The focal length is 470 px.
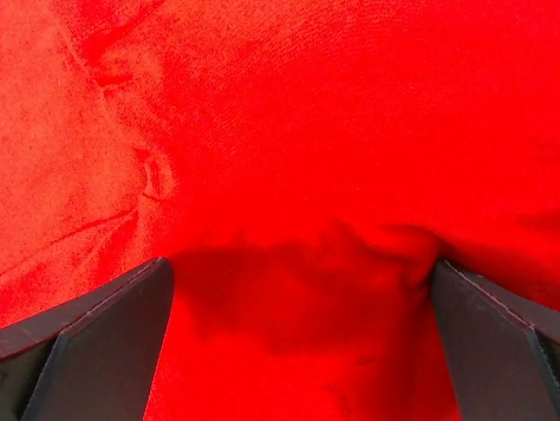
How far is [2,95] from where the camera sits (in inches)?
7.36

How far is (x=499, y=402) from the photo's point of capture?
3.69 inches

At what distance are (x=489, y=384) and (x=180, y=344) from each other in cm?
11.0

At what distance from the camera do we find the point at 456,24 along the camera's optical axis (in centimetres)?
13.8

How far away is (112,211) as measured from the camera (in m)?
0.18

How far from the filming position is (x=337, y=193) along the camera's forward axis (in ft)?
0.50

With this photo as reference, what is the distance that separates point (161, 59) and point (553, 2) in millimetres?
126

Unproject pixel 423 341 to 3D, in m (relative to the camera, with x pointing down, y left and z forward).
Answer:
(0.042, -0.047, 0.149)

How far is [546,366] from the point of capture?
0.07m

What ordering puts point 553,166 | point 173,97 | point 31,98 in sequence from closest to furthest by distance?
point 553,166, point 173,97, point 31,98

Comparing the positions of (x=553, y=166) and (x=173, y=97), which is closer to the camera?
(x=553, y=166)

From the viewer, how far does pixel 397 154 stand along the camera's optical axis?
14.6cm

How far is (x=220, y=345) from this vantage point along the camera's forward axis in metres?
0.17

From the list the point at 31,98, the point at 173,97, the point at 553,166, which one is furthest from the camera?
the point at 31,98

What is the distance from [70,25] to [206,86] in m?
0.06

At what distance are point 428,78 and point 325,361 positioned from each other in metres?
0.10

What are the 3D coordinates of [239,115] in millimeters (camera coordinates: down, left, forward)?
(-32, 14, 157)

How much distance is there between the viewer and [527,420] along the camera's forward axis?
0.268ft

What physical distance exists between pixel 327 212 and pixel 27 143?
0.12 metres

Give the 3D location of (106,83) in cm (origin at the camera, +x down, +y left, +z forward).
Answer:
(-4.6, 6.2, 16.8)

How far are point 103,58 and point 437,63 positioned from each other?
116mm

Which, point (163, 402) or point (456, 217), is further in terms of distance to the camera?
point (163, 402)
